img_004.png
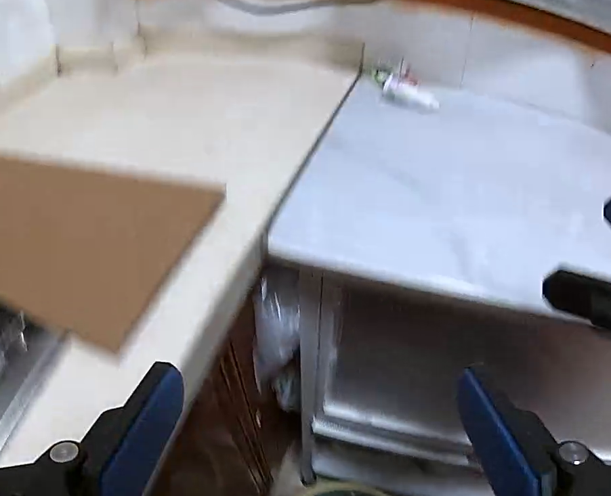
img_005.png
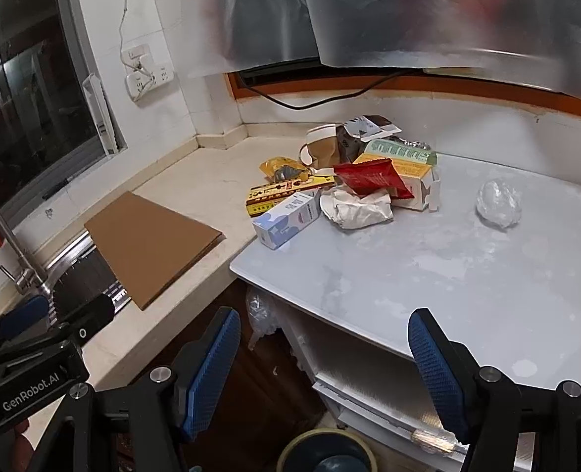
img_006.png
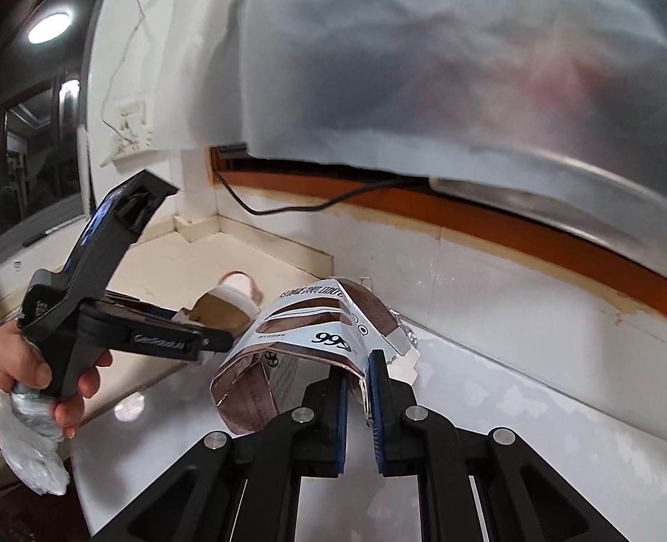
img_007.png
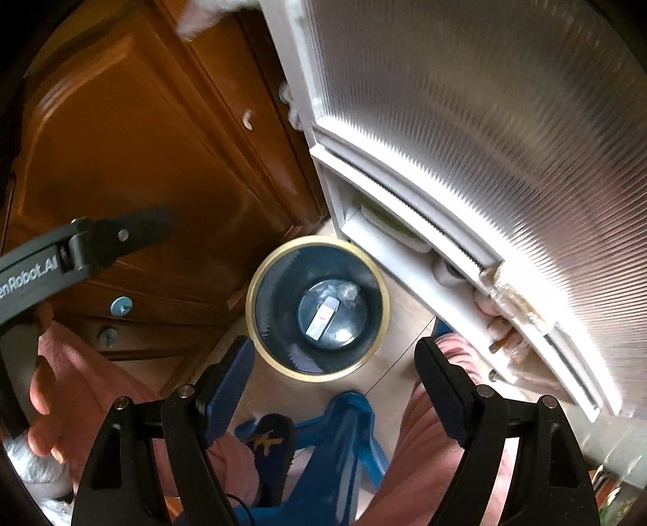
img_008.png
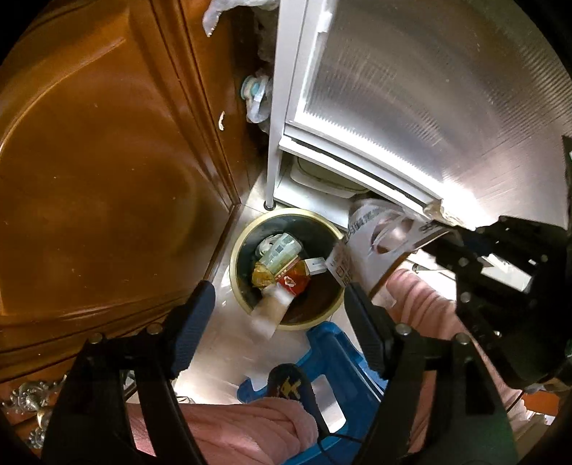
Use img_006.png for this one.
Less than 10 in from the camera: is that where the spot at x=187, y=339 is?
Yep.
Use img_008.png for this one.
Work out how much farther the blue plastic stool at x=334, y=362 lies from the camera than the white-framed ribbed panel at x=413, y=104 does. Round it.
11 in.
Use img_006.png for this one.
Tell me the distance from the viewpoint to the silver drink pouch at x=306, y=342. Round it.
4 in.
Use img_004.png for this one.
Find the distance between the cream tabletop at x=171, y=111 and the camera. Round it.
19 in.
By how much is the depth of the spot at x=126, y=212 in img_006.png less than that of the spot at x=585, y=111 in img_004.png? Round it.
14 in.
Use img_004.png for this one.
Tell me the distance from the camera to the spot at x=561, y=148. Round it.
17 in.
